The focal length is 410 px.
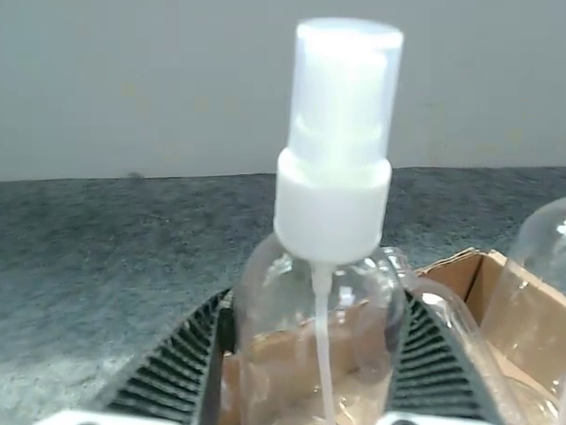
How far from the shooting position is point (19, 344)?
19.3cm

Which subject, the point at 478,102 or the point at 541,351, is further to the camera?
the point at 478,102

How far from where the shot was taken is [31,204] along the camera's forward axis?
291mm

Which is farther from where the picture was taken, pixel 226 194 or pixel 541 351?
pixel 226 194

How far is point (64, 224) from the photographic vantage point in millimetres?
271

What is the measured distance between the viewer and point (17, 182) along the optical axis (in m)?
0.315

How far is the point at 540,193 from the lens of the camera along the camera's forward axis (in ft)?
1.037

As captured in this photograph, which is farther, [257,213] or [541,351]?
[257,213]

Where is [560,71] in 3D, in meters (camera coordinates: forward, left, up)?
(0.319, -0.216, 0.110)

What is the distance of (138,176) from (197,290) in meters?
0.140

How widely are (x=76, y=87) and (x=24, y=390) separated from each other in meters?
0.198

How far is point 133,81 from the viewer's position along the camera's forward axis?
0.290m

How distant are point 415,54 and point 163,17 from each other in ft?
0.574

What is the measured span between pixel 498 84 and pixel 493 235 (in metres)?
0.128

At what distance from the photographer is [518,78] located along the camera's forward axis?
318mm

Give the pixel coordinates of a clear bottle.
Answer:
(322, 348)

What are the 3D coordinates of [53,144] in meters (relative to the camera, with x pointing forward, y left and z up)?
(0.307, 0.165, 0.049)

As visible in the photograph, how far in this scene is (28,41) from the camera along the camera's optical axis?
270 mm
